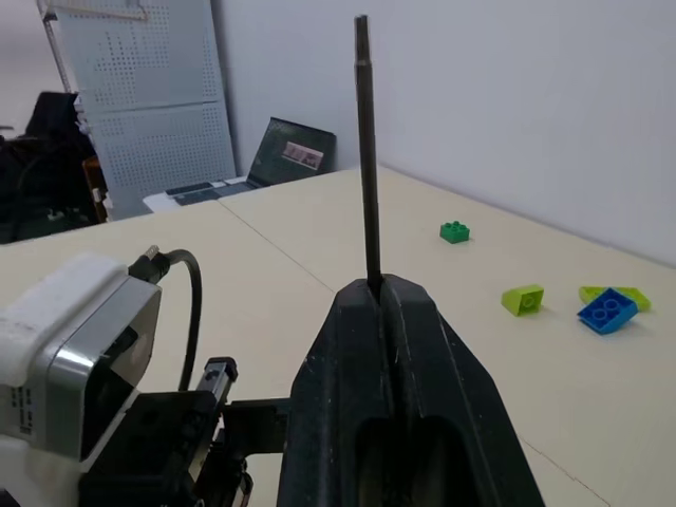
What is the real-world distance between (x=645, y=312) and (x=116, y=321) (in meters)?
0.526

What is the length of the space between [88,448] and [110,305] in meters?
0.040

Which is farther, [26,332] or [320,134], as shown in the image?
[320,134]

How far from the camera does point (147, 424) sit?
0.475 ft

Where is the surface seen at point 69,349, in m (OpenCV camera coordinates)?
(-0.065, 0.023, 0.102)

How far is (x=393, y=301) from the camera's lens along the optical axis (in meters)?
0.080

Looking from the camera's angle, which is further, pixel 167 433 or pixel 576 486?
pixel 576 486

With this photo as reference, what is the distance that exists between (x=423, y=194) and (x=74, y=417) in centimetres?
74.3

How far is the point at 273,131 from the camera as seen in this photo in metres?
1.249

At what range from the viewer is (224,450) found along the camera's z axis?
17.2 centimetres

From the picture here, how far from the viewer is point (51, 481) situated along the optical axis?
117 mm

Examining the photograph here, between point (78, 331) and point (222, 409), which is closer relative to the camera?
point (78, 331)

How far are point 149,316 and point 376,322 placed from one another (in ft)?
0.290

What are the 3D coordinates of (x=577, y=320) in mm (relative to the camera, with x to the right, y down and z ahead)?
(262, 69, 441)

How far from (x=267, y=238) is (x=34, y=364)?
551 mm

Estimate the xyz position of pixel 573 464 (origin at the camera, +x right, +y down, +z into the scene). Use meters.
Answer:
(0.173, 0.150, 0.295)

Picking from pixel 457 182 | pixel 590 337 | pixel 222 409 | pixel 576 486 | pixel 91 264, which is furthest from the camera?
pixel 457 182

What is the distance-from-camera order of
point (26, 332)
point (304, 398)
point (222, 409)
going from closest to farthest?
point (304, 398) < point (26, 332) < point (222, 409)

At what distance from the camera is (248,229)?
675mm

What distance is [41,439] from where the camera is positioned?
10.8 cm

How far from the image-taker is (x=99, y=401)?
0.375 feet

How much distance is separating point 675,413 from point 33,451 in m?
0.429

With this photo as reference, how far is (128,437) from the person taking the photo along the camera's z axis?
14.0cm
